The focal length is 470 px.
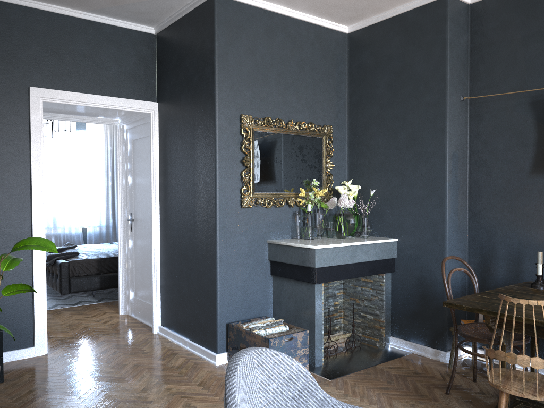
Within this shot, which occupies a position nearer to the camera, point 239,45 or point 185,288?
point 239,45

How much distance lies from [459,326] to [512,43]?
7.28ft

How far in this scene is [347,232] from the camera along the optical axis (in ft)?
14.2

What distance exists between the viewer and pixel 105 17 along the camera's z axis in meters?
4.30

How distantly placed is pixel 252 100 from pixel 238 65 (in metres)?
0.30

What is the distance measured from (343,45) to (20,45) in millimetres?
2886

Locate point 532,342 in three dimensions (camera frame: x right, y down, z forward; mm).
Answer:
(1711, 863, 3093)

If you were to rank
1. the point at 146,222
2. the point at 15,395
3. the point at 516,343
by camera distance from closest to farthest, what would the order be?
1. the point at 516,343
2. the point at 15,395
3. the point at 146,222

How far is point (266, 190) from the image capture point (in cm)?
404

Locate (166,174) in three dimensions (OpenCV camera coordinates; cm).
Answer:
(-101, -35, 450)

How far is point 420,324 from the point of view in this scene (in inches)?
159

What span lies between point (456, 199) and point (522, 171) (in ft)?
1.73

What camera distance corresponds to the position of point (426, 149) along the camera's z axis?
12.9ft

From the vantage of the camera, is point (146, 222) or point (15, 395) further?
point (146, 222)

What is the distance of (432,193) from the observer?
3909mm

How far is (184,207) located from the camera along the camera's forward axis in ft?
13.8

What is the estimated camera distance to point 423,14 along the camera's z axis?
3.94 metres

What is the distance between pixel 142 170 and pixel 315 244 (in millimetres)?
2274

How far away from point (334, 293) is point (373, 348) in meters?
0.63

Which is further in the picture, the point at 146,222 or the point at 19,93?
the point at 146,222

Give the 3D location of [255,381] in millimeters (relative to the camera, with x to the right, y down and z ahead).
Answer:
(-57, 583, 1613)

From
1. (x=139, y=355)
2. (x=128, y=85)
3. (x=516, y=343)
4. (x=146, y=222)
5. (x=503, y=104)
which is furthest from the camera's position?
(x=146, y=222)

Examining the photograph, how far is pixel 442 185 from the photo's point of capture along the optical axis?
3.84 meters
